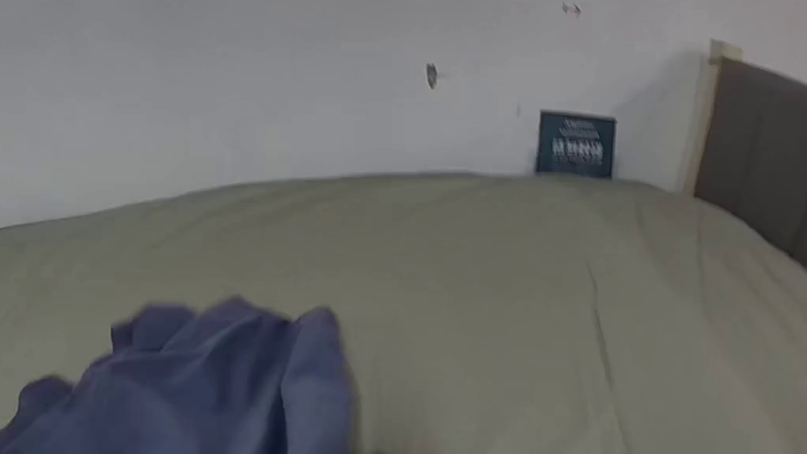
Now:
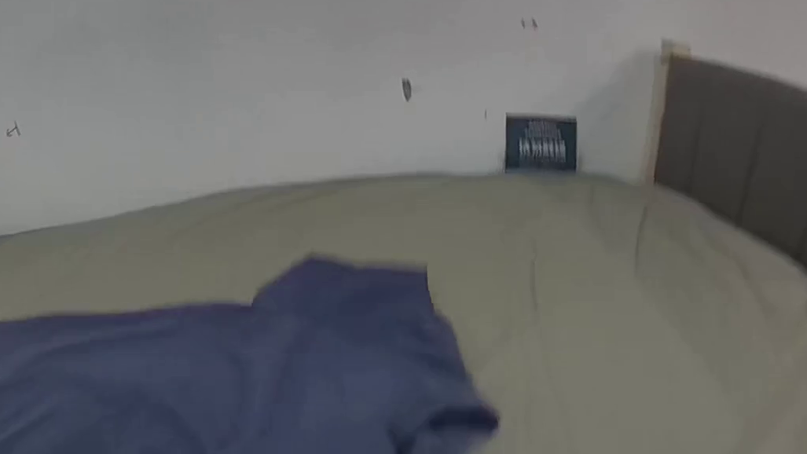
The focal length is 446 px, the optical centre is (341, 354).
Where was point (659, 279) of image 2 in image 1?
[729, 327]
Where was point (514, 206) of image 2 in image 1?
[557, 221]
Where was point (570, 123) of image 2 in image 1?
[609, 123]
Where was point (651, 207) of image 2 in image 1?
[703, 231]
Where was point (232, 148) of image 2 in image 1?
[230, 138]
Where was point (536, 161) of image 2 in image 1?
[570, 163]
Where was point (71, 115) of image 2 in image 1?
[49, 100]
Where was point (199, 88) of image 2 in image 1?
[193, 69]
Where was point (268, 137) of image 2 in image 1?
[271, 126]
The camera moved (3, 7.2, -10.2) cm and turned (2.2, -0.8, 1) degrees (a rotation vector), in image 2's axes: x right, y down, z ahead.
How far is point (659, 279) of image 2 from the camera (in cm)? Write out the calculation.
Match in image 1: (729, 327)
Lens distortion: too large to triangulate
Estimated depth: about 46.5 cm
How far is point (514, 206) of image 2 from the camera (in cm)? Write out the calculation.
Match in image 1: (557, 221)
Lens distortion: too large to triangulate
Estimated depth: about 68.2 cm
